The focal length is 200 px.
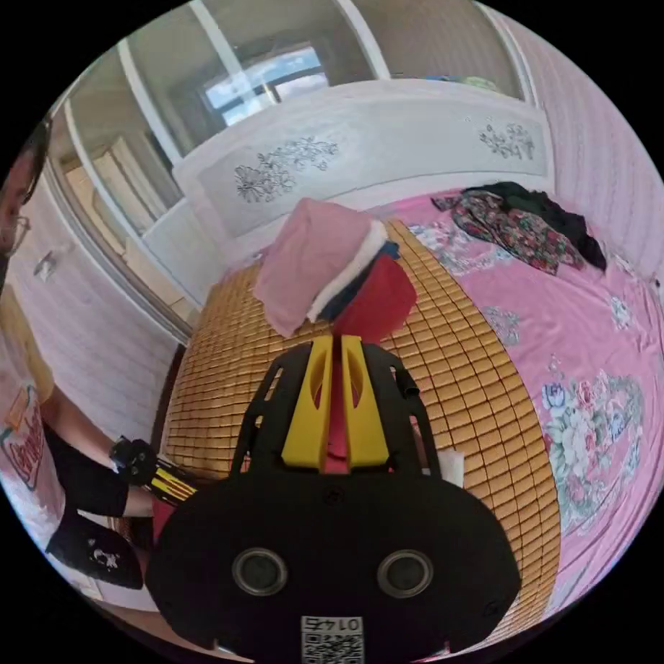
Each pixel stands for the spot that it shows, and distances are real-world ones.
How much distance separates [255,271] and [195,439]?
1.825 feet

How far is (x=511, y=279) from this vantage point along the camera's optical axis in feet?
1.168

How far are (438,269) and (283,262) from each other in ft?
1.186

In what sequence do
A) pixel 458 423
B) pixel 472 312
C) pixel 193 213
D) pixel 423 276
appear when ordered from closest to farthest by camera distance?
1. pixel 458 423
2. pixel 472 312
3. pixel 423 276
4. pixel 193 213

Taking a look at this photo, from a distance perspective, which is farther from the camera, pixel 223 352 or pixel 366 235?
pixel 223 352

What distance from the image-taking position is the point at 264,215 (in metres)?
0.695

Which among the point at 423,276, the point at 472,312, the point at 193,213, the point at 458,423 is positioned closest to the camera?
the point at 458,423

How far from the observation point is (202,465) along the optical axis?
0.972 feet

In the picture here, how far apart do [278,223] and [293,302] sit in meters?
0.511

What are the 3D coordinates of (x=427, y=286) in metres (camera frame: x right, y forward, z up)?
(0.209, 0.412, 0.101)

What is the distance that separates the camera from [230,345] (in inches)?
18.71

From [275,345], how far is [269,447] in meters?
0.382

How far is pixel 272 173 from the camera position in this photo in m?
0.591

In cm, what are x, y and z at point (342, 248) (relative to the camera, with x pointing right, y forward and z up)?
(2.0, 36.5, 15.8)

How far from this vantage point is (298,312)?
39.5cm

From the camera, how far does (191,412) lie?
0.382 meters

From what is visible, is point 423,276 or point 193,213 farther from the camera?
point 193,213

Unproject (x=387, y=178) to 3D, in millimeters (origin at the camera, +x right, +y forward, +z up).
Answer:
(210, 631, 588)

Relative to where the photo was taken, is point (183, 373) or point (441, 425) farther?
point (183, 373)

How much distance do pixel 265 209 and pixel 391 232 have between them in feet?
1.568

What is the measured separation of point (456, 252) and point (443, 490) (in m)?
0.573

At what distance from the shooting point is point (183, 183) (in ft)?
1.764

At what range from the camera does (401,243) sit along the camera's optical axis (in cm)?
53.7
